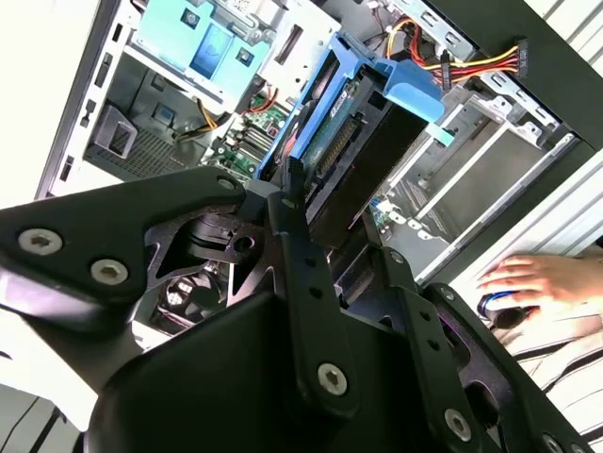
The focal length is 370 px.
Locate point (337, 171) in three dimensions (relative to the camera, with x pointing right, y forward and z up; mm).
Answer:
(14, 136, 19)

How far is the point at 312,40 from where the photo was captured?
0.26 m

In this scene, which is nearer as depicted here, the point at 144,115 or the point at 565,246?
the point at 144,115

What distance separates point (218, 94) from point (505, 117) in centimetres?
22.3

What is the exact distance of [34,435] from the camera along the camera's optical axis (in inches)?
44.47

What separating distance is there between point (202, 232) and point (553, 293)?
1.791 ft

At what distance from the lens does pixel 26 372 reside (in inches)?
2.76

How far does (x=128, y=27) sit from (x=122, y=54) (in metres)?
0.02

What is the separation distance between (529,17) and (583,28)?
23.2 cm

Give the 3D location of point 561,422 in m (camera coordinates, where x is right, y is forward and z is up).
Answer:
(0.064, 0.090, -0.048)

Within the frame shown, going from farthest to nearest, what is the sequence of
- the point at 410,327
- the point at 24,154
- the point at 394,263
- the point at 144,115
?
1. the point at 144,115
2. the point at 24,154
3. the point at 394,263
4. the point at 410,327

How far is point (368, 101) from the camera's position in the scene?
13.1 cm

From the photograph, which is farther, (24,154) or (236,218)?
(24,154)

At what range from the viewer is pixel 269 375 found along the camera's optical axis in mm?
69

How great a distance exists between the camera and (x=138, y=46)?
0.26 meters

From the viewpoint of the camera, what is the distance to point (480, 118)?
0.44 meters

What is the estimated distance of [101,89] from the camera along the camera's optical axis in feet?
0.89

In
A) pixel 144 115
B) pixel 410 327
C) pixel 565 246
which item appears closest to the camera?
pixel 410 327

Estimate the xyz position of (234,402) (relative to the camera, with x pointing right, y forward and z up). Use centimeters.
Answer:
(-1.1, 6.1, -2.9)

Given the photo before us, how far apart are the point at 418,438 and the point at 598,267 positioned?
1.987 ft

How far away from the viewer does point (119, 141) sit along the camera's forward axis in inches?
12.03

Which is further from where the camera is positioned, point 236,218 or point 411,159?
point 411,159

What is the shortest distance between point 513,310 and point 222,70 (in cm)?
50.4
